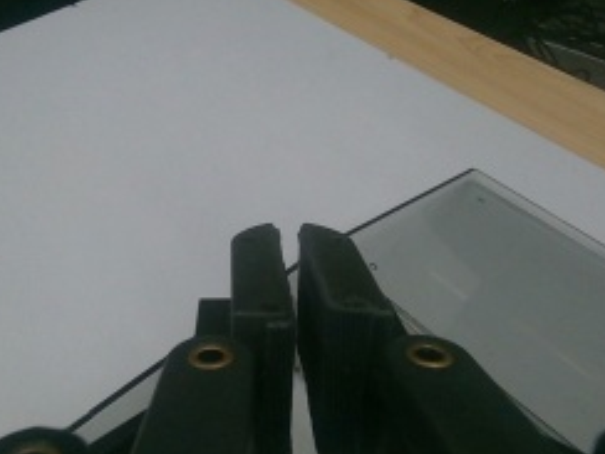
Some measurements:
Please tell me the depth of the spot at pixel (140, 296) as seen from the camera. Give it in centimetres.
about 22.8 centimetres

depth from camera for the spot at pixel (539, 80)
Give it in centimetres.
about 38.7 centimetres

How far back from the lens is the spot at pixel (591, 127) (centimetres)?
about 35.3 centimetres

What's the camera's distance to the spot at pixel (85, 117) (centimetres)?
about 30.4 centimetres

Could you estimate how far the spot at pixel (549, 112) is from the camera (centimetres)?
about 36.2 centimetres

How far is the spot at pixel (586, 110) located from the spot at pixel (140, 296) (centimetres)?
about 30.2 centimetres

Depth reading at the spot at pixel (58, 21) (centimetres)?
about 37.1 centimetres

